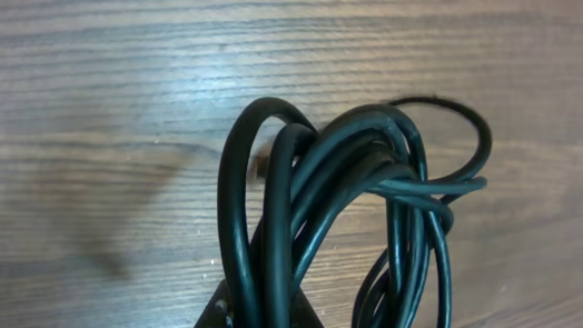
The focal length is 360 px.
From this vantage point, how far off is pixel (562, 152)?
14.9 inches
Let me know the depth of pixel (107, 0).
8.1 inches
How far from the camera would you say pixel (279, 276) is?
2.8 inches
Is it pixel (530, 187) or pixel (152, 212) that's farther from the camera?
pixel (530, 187)
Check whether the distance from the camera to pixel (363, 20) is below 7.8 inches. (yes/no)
no
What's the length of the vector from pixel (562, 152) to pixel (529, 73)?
3.6 inches
